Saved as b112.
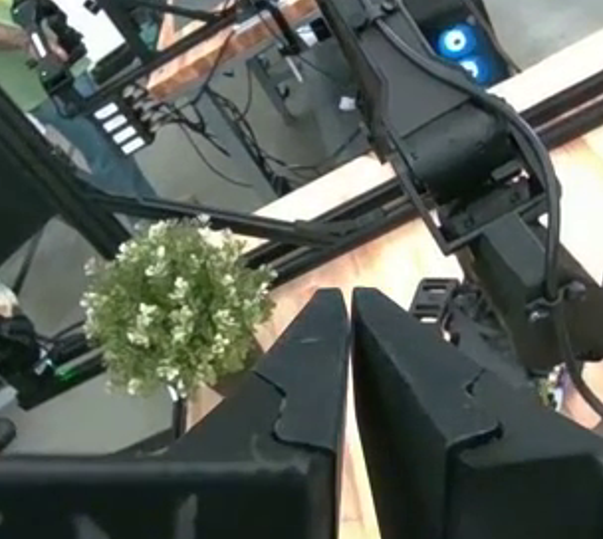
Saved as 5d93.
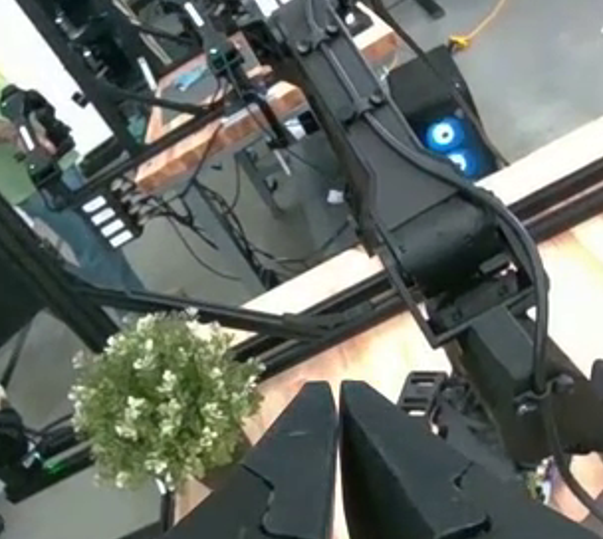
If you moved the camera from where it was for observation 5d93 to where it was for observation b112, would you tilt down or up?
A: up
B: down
B
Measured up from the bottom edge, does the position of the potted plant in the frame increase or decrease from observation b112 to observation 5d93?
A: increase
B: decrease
B
